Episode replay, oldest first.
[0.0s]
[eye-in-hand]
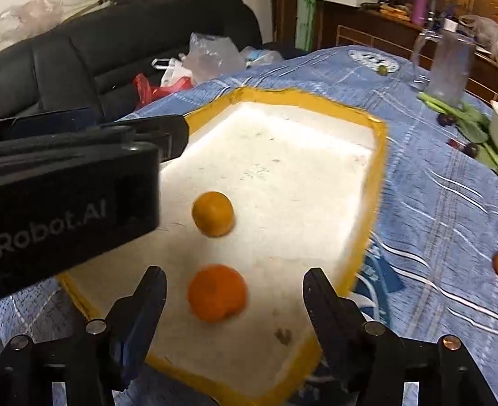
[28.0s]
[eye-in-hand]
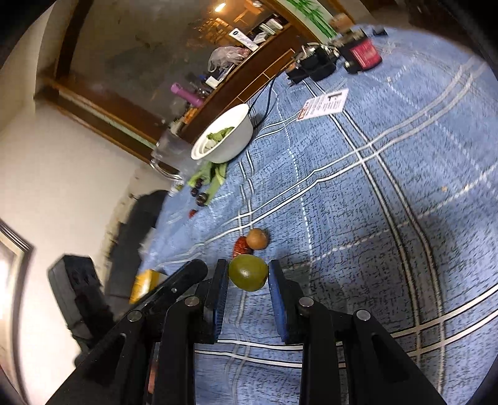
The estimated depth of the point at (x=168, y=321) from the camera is 6.0 centimetres.
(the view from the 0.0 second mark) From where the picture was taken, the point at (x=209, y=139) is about 29.9 centimetres away.
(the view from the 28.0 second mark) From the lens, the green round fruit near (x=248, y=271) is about 11.5 centimetres away.
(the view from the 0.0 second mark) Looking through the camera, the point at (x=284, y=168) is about 27.1 centimetres away.
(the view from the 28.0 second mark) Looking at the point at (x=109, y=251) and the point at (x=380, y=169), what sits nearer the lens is the point at (x=380, y=169).
